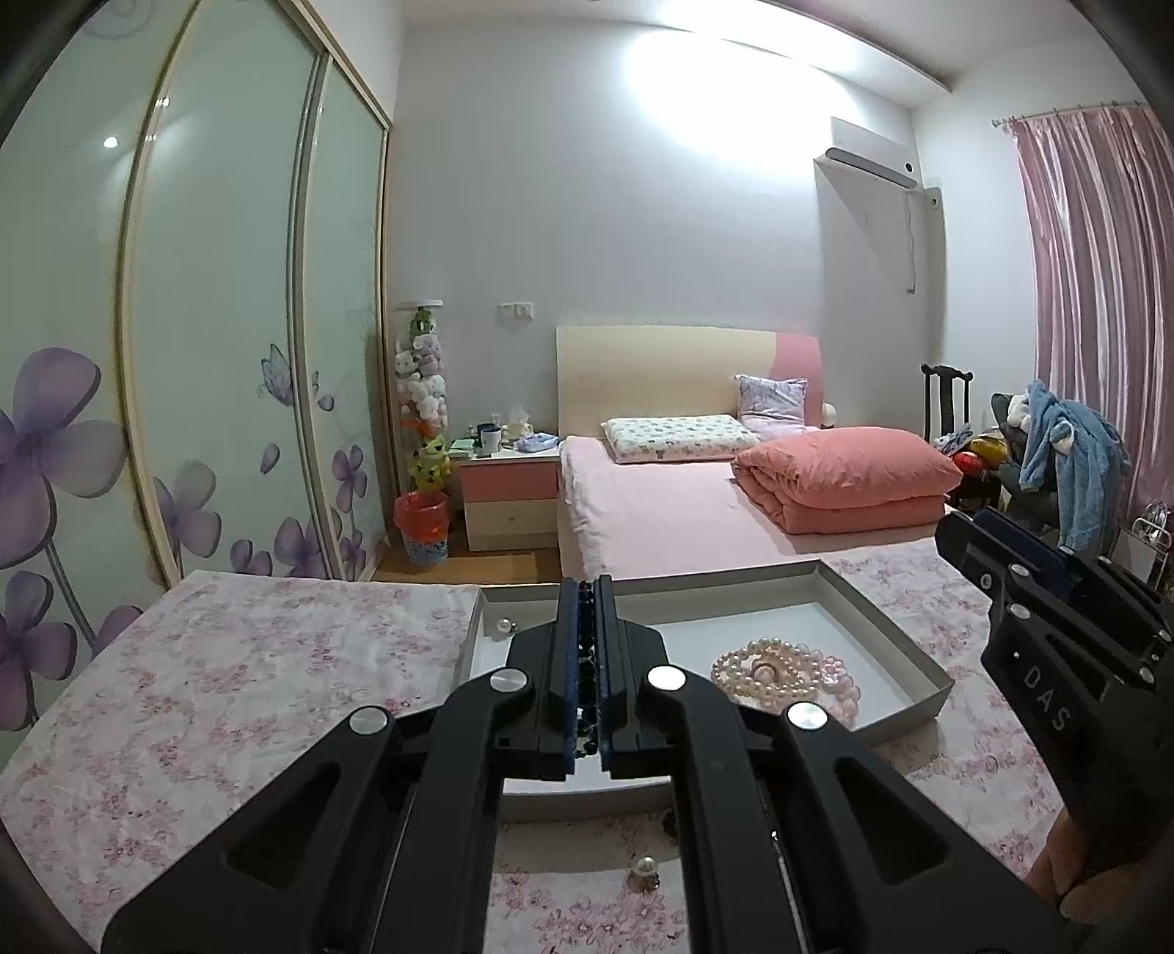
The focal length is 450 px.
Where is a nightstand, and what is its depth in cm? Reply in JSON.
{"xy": [511, 492], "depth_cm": 202.1}
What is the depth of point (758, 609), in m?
0.383
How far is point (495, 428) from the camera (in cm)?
211.6
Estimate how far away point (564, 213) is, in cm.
201.6
